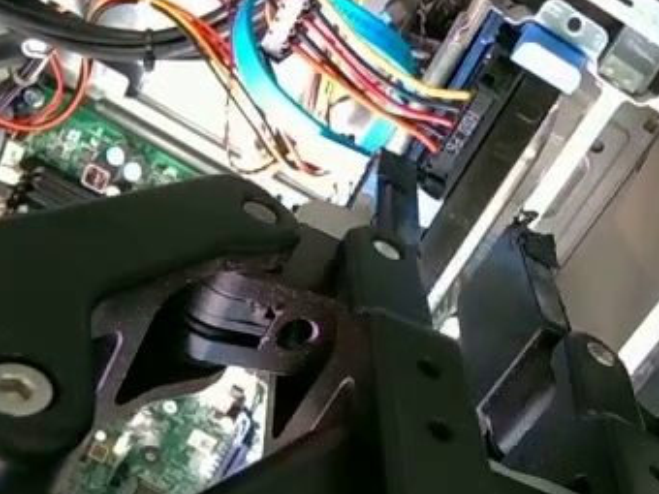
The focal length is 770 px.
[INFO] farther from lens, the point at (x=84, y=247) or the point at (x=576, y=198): the point at (x=576, y=198)
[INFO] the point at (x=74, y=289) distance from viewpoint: 8.3 centimeters
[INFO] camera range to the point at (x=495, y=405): 13.0 centimeters
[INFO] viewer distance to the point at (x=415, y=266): 11.9 centimeters
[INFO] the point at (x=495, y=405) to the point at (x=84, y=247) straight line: 7.4 centimeters
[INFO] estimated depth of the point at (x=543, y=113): 18.9 centimeters
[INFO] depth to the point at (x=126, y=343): 9.7 centimeters
